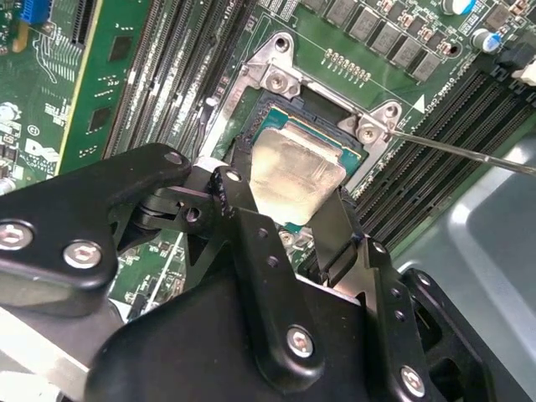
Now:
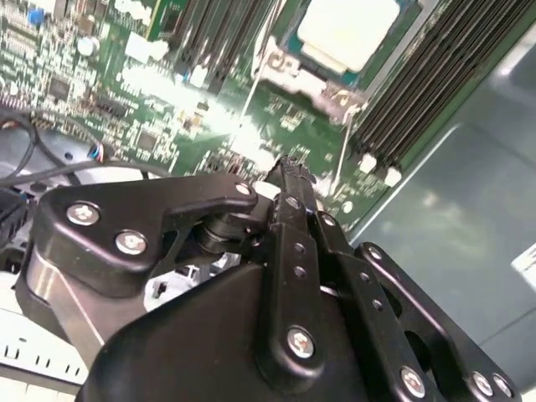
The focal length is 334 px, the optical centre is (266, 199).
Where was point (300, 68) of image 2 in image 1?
hidden
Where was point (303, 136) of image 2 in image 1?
hidden
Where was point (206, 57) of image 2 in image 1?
hidden
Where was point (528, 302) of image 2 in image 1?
out of view
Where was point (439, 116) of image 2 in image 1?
[394, 247]
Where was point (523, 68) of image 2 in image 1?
[479, 218]
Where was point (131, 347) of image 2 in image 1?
on the gripper
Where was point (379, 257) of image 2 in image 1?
on the gripper
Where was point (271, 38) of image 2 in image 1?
hidden
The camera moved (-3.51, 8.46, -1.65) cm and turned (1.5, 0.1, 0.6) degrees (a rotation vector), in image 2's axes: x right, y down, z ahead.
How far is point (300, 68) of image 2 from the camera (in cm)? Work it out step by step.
Same point in image 1: hidden, so can't triangulate
Depth ≈ 18.9 cm
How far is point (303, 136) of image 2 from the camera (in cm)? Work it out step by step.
Same point in image 1: hidden, so can't triangulate
Depth ≈ 21.7 cm
